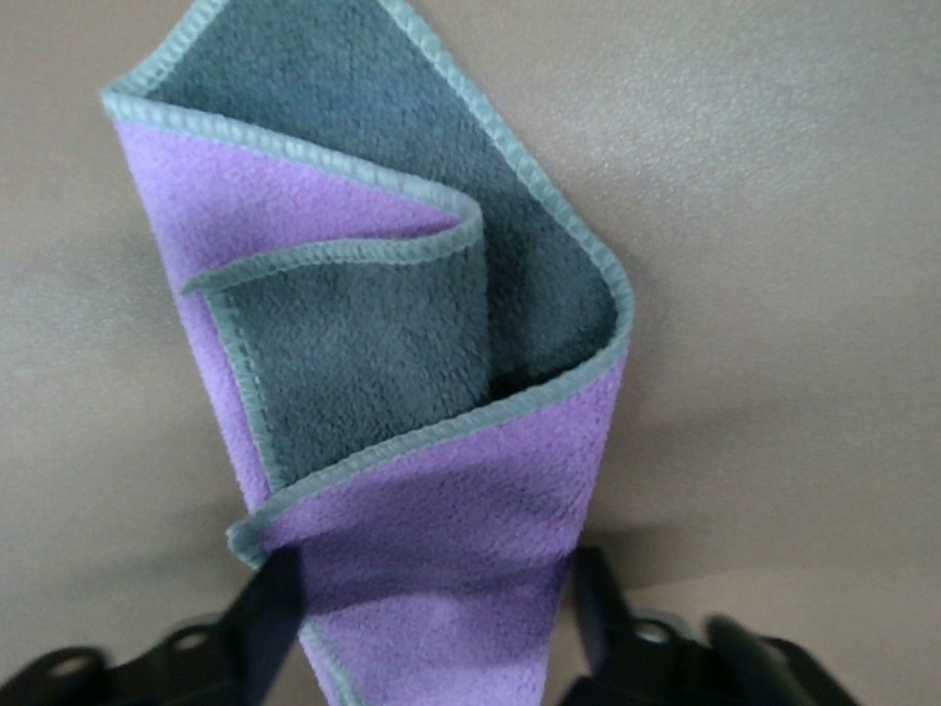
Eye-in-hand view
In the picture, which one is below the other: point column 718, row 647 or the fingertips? point column 718, row 647
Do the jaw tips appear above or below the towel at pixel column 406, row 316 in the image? below
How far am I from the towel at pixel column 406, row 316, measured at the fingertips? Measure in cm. 7.6 centimeters
